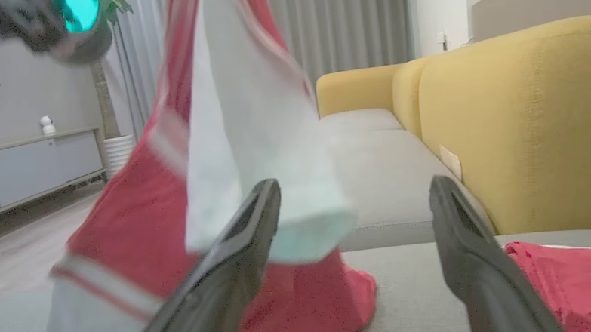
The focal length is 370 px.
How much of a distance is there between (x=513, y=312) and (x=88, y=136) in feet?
11.26

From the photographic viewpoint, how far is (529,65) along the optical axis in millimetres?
567

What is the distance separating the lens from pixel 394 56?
12.210 feet

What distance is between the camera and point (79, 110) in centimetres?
354.9

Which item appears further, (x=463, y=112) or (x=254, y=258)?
(x=463, y=112)

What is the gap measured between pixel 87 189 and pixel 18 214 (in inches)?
22.81

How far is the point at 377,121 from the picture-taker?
6.849 ft

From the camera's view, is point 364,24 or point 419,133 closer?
point 419,133

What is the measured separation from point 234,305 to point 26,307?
60.9 cm

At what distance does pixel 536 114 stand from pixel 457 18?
1.60 metres

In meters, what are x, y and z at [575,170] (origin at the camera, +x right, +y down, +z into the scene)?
(0.461, 0.007, 0.551)

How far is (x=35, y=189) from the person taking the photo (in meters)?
2.55

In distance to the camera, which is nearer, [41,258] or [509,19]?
[509,19]

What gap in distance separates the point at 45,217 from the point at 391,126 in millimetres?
2290

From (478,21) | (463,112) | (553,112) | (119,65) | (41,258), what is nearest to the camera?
(553,112)

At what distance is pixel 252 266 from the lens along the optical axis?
0.09 meters

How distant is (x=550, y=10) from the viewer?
97.4cm

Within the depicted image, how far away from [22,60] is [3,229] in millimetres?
1301

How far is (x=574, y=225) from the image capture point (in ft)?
1.87

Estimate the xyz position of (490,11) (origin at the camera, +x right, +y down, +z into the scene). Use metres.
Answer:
(0.826, -0.662, 1.466)

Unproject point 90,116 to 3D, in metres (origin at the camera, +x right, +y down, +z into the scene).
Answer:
(-1.836, -0.450, 3.612)

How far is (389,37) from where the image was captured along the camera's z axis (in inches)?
145.33

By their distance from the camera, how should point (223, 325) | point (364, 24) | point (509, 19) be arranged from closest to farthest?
point (223, 325)
point (509, 19)
point (364, 24)
